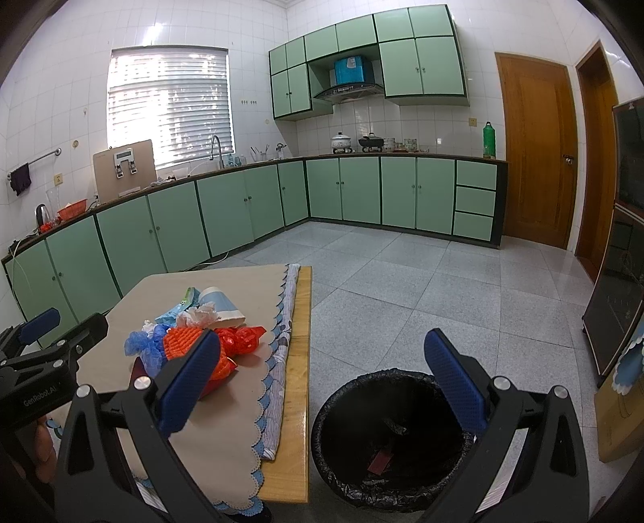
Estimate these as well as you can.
closer: the spot at (477,294) or the spot at (430,132)	The spot at (477,294).
depth at the spot at (193,91)	180 cm.
the spot at (470,265) distance to camera	157 cm.
depth reading for the spot at (417,66)	155 cm.
more distant of the spot at (339,406) / the spot at (314,107)	The spot at (314,107).
